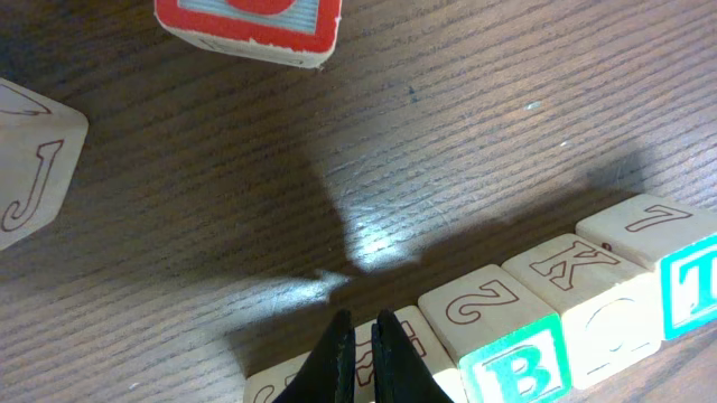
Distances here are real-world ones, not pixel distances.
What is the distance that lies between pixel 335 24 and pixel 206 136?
1.83 inches

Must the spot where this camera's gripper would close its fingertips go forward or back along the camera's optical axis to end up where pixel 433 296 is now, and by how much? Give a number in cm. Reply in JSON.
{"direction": "forward", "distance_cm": 2.0}

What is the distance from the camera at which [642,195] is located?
0.414 ft

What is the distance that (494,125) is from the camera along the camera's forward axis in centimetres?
10.8

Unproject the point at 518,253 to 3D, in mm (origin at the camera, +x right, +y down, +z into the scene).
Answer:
(53, 18, 123)

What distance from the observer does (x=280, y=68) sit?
0.091m

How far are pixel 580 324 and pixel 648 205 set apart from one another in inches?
2.12

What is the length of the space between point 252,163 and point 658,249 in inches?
4.49

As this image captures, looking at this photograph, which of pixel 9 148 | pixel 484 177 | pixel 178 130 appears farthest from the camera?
pixel 484 177

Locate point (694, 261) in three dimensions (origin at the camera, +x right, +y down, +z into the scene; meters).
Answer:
(0.092, 0.016, 0.099)

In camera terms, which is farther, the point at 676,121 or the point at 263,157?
the point at 676,121

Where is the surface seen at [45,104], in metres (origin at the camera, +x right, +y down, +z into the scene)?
(-0.066, -0.020, 0.076)

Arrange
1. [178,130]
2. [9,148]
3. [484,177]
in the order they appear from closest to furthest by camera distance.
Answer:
1. [9,148]
2. [178,130]
3. [484,177]

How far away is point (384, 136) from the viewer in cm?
10.2

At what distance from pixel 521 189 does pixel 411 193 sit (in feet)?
0.122

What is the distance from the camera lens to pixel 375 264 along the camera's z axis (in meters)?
0.113

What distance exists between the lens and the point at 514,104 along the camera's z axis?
107 millimetres

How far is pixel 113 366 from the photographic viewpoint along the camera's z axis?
0.340 feet

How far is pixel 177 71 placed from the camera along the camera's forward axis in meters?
0.086

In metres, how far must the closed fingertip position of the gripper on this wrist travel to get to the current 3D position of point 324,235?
0.028

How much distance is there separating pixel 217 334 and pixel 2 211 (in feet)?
0.199

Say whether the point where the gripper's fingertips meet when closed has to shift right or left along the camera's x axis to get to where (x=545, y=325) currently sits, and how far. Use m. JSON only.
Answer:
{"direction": "right", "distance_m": 0.049}

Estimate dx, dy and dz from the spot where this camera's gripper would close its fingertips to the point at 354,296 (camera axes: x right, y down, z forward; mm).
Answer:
(-1, -4, 19)

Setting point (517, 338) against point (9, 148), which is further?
point (517, 338)

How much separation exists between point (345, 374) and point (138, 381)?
0.070 meters

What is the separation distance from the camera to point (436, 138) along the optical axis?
10.5cm
